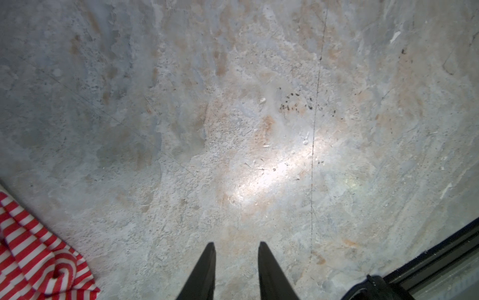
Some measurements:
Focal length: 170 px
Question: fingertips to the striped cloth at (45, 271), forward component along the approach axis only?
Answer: Around 2.0 centimeters forward.

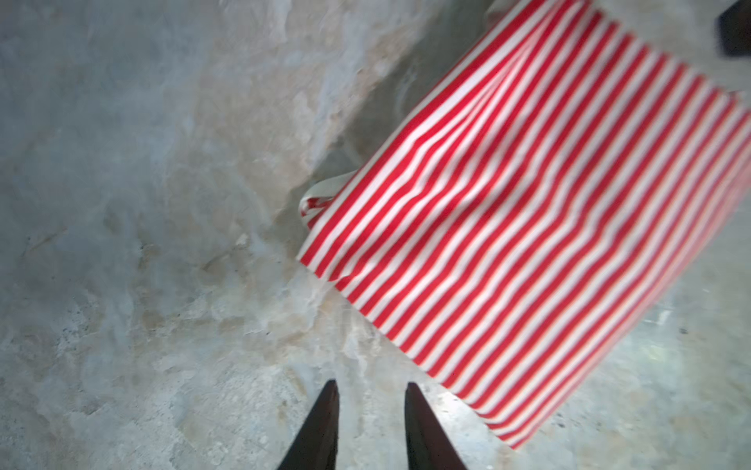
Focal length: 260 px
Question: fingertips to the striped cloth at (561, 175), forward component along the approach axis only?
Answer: Around 8.3 centimeters forward.

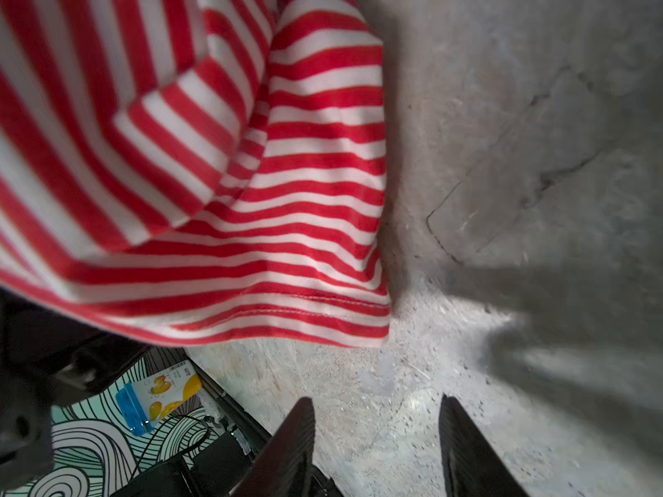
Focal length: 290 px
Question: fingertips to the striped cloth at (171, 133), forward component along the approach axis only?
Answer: Around 1.3 centimeters forward.

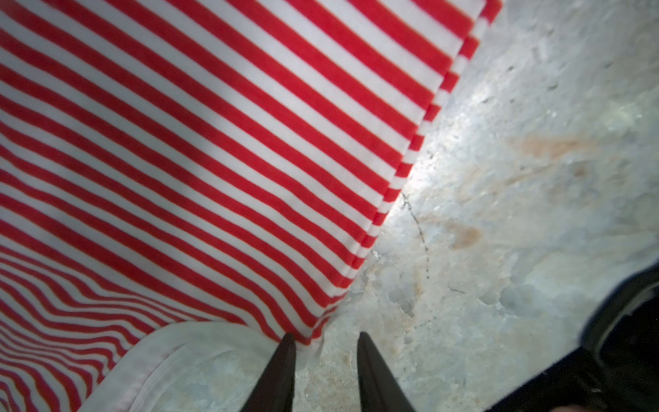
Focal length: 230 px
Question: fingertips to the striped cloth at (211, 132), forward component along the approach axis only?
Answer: Around 2.5 centimeters forward.

